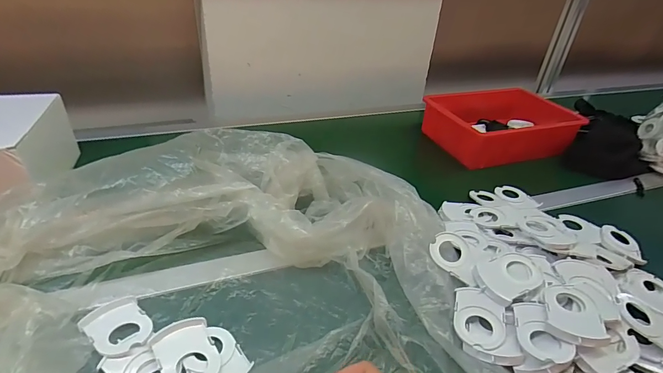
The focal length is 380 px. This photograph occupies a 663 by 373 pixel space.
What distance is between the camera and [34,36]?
1.399m

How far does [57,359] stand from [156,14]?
4.666 feet

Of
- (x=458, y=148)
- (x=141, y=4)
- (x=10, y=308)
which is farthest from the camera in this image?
(x=141, y=4)

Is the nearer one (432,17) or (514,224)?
(514,224)

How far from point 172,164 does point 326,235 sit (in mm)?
222

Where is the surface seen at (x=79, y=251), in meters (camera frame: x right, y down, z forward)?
(-0.309, 0.080, 0.463)

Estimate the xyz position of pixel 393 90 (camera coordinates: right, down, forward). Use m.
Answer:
(0.212, -0.330, 1.301)

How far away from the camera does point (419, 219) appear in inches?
19.99

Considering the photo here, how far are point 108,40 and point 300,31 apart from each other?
823mm

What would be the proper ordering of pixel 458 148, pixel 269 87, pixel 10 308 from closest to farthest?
pixel 10 308
pixel 458 148
pixel 269 87

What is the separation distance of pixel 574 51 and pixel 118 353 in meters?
2.457

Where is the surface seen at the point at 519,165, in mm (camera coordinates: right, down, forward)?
(372, -42, 750)

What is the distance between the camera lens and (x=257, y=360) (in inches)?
15.53

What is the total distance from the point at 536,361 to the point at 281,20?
1.054m

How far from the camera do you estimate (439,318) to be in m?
0.433

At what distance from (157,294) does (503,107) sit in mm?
798

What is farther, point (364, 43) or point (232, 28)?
point (364, 43)

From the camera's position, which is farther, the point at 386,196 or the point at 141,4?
the point at 141,4

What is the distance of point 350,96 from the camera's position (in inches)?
51.33

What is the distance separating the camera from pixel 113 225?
1.541 ft

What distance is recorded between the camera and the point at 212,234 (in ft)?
1.738

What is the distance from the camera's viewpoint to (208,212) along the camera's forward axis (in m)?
0.494

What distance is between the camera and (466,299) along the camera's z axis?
44.5 centimetres
